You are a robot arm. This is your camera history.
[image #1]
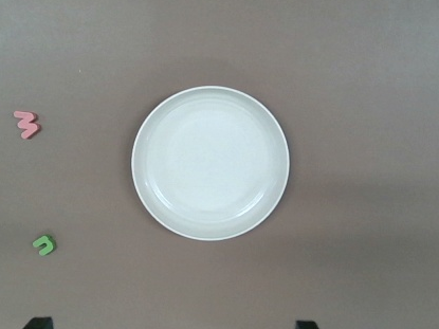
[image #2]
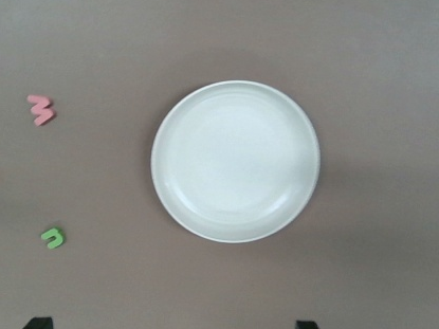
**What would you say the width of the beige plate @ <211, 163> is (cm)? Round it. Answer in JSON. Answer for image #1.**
{"value_cm": 20}

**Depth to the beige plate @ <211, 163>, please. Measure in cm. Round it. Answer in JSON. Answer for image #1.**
{"value_cm": 54}

